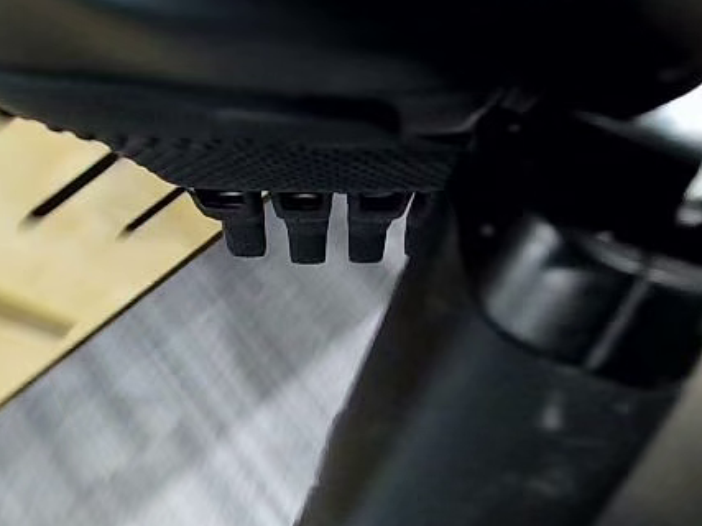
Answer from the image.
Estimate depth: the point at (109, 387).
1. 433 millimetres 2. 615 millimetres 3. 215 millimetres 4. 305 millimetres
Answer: 2
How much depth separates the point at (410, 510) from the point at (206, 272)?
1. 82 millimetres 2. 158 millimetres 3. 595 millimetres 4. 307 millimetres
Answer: 3
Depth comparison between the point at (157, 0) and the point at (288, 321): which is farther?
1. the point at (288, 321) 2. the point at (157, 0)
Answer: 1
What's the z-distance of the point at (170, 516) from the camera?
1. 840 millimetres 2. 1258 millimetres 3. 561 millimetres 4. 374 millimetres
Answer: 3
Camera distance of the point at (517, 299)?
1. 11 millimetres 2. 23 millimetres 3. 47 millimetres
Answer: 3
